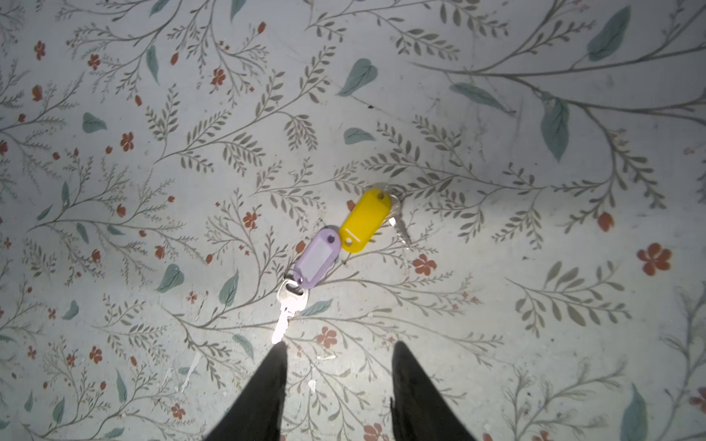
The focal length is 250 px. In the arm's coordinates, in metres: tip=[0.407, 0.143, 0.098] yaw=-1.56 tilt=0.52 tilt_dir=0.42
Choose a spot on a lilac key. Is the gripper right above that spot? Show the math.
Lilac key: pixel (317, 259)
Where the gripper would land: (370, 292)
Gap right in the image ≈ -0.040 m
Gap up in the image ≈ 0.021 m
Image right, in the arm's axes = (cos(yaw), sin(yaw)) = (cos(-1.56), sin(-1.56)) = (0.011, -1.000)
Image up, in the arm's axes = (-sin(yaw), cos(yaw)) = (1.000, 0.011)
Move = gap right · image right + gap up · image up = -0.040 · (0.011, -1.000) + 0.021 · (1.000, 0.011) = (0.021, 0.040) m
Target = tip + move = (0.407, 0.143) + (0.021, 0.040) = (0.428, 0.183) m
Distance to move = √(0.021² + 0.040²) = 0.045 m
Lined up (within 0.02 m)? 0.045 ≥ 0.02, so no
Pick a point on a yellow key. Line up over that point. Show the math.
Yellow key: pixel (366, 218)
Where the gripper would land: (370, 292)
Gap right in the image ≈ -0.002 m
Gap up in the image ≈ 0.051 m
Image right, in the arm's axes = (cos(yaw), sin(yaw)) = (cos(-1.56), sin(-1.56)) = (0.011, -1.000)
Image up, in the arm's axes = (-sin(yaw), cos(yaw)) = (1.000, 0.011)
Move = gap right · image right + gap up · image up = -0.002 · (0.011, -1.000) + 0.051 · (1.000, 0.011) = (0.051, 0.003) m
Target = tip + move = (0.407, 0.143) + (0.051, 0.003) = (0.458, 0.146) m
Distance to move = √(0.051² + 0.003²) = 0.051 m
Already lined up (within 0.02 m)? 0.051 ≥ 0.02, so no
